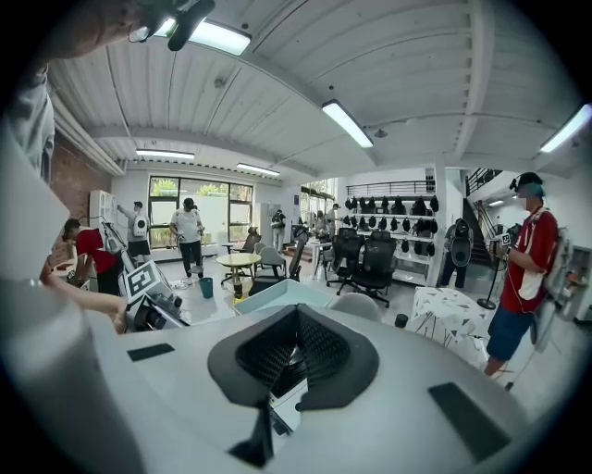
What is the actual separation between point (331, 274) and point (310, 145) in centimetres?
295.9

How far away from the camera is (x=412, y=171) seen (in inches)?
244.36

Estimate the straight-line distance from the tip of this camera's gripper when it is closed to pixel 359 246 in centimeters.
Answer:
222.9

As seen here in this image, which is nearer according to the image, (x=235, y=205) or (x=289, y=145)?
(x=289, y=145)

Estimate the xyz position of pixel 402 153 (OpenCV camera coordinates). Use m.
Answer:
(2.406, -1.930, 2.412)

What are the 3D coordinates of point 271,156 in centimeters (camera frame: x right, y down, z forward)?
(-62.7, -207.0, 321.8)

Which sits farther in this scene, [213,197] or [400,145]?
[213,197]

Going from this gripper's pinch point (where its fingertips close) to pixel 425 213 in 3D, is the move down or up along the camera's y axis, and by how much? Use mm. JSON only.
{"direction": "up", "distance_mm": 535}

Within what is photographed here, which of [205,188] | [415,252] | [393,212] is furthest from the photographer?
[205,188]

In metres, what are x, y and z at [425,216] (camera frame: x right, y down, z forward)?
(2.416, -0.422, 2.060)

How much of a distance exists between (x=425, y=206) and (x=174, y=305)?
3.355 m

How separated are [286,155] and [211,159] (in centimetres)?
211.6

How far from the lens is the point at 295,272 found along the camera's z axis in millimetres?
1467

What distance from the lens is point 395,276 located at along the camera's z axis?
2.703 meters

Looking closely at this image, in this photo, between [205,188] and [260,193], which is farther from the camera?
[260,193]

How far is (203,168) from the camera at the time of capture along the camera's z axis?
11.967 ft

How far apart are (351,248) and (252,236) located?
200.3cm

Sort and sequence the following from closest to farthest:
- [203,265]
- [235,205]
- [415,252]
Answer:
[415,252] < [203,265] < [235,205]

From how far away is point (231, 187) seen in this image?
4.661m

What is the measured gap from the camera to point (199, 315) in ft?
5.039

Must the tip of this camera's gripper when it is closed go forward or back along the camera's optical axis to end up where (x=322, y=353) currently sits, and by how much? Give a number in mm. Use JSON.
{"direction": "back", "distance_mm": 42}

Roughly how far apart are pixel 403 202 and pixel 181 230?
4.504 m

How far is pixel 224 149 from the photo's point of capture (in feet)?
7.944

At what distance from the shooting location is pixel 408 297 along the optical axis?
204.3cm

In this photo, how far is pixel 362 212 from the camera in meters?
2.999

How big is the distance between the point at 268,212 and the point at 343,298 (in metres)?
4.538

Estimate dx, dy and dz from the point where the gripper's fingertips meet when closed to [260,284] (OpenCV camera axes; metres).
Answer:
(-0.390, 0.457, 1.375)
